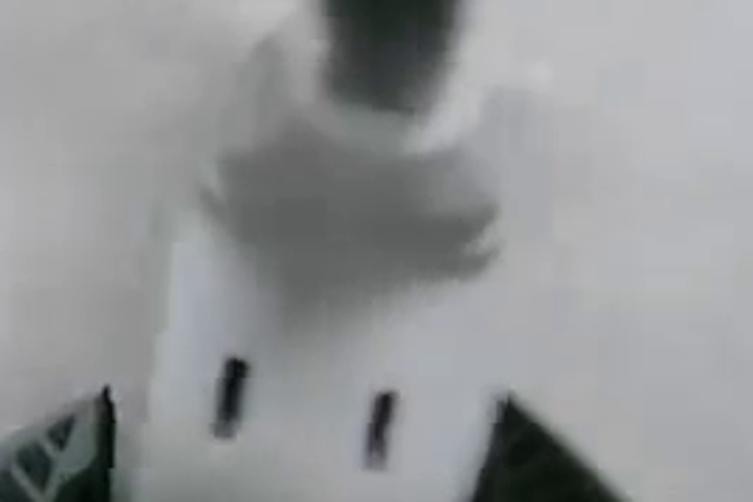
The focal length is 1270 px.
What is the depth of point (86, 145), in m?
0.120
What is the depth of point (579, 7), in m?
0.114
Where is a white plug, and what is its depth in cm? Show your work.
Location: (325, 382)
Edges: (162, 325), (499, 396)
Apparent span = sqrt((499 - 162)**2 + (396 - 325)**2) = 344 px
Physical span ~ 3.0 cm
Distance = focal length * physical span / apparent span = 1270 * 3.0 / 344 = 11.1 cm
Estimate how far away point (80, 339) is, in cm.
12.6
